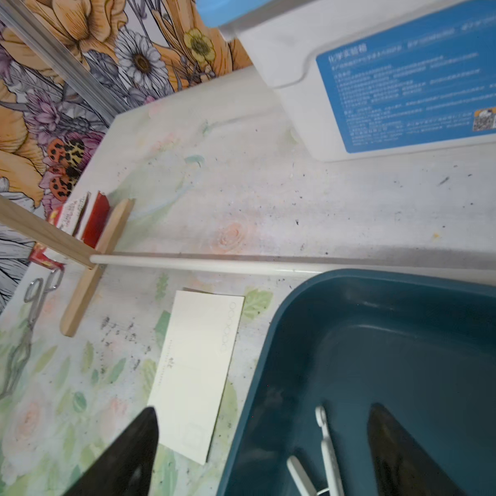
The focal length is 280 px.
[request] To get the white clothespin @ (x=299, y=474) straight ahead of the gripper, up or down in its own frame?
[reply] down
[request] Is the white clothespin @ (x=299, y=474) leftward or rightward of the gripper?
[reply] right
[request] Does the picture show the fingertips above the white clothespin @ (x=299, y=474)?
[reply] yes
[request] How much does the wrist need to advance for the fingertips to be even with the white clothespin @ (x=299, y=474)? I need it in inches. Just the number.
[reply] 1.9
